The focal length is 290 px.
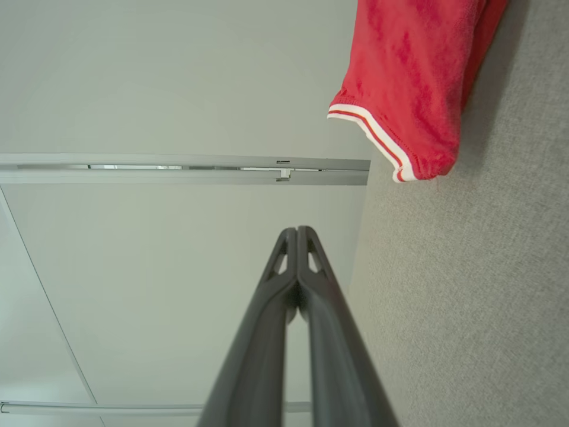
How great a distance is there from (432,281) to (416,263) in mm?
22

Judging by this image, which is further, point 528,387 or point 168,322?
point 168,322

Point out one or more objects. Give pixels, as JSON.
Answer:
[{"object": "garment", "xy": [412, 71]}]

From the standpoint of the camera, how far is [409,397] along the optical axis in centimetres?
24.1

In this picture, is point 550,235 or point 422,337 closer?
point 550,235

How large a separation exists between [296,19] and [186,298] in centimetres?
56.9

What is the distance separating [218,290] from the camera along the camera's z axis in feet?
2.07

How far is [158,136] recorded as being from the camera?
48.0cm

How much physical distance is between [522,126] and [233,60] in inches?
16.81

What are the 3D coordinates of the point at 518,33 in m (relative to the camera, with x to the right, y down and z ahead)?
(0.108, -0.083, 0.128)

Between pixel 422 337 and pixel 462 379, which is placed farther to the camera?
pixel 422 337

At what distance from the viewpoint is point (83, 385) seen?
29.20 inches

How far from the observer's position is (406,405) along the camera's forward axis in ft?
0.81

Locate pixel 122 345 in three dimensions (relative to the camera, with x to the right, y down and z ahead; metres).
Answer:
(-0.377, 0.308, 0.677)

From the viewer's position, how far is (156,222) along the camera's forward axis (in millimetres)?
543

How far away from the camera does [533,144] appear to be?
125 mm

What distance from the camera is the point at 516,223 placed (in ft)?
0.45

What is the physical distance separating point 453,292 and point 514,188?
7.6 cm
